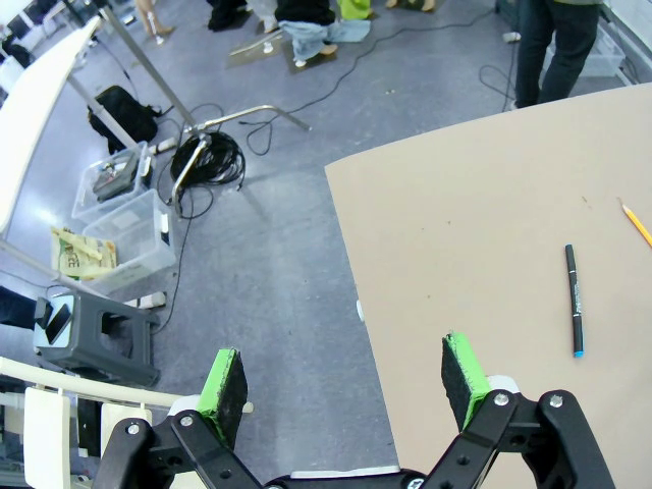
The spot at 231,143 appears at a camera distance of 182 cm.
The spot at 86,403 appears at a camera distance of 135 cm.
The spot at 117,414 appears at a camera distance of 94 cm.
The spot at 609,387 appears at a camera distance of 30 cm.
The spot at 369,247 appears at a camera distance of 44 cm.
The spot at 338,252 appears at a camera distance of 145 cm.
